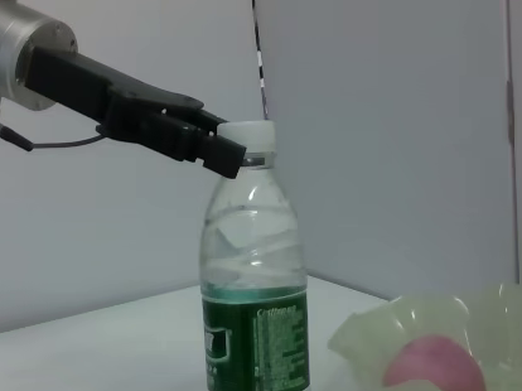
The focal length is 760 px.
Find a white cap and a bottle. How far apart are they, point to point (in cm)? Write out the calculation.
White cap: at (257, 135), depth ≈ 44.4 cm
Bottle: at (251, 252), depth ≈ 44.1 cm
Offset across the image ≈ 6.8 cm
Depth offset = 44.4 - 44.1 = 0.3 cm
Distance = √(offset across the image² + depth offset²) = √(6.8² + 0.3²) = 6.8 cm
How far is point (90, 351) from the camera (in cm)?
74.6
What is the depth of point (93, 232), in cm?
88.5
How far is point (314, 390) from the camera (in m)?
0.59
